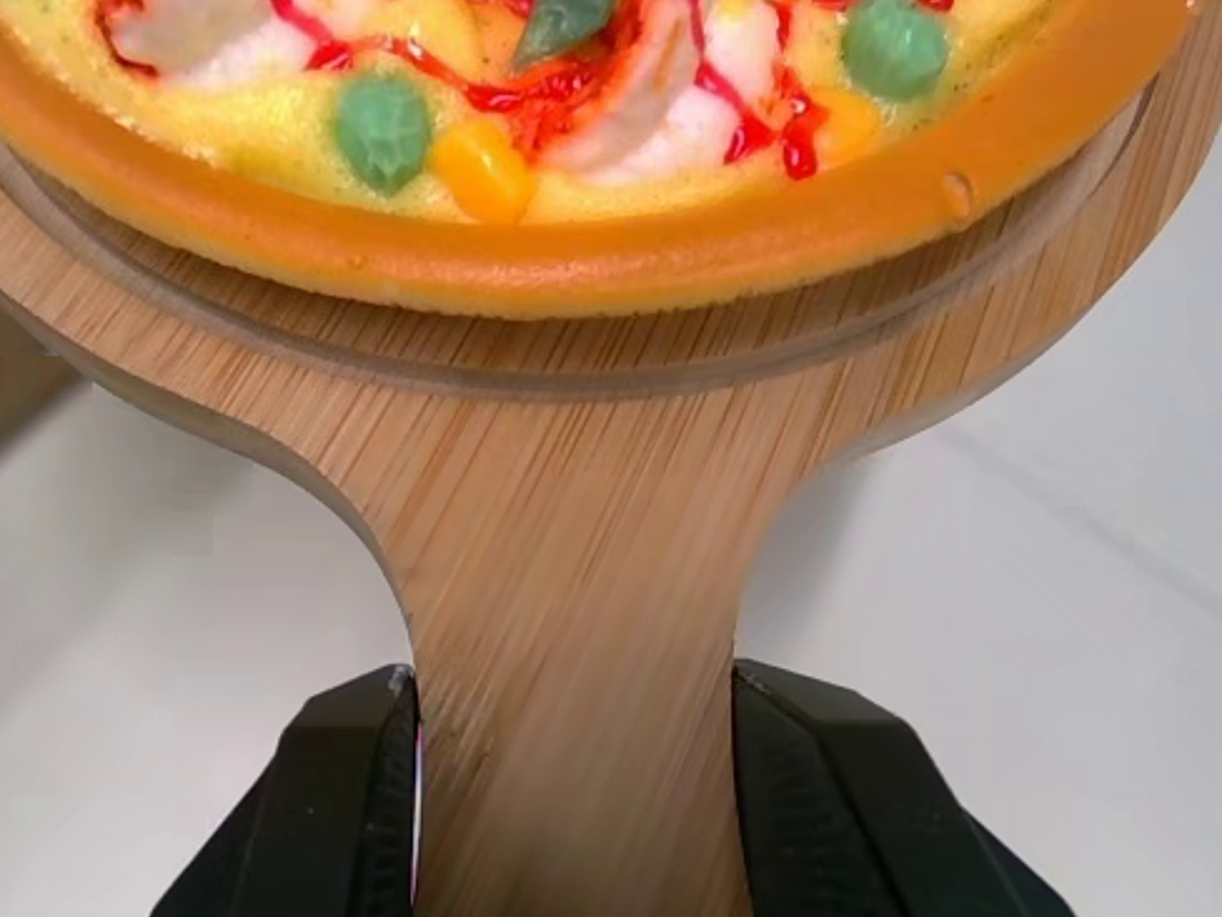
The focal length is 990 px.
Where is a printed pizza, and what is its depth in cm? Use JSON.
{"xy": [539, 119], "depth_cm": 10.0}
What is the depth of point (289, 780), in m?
0.073
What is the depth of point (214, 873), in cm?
6.8
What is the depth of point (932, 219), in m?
0.094
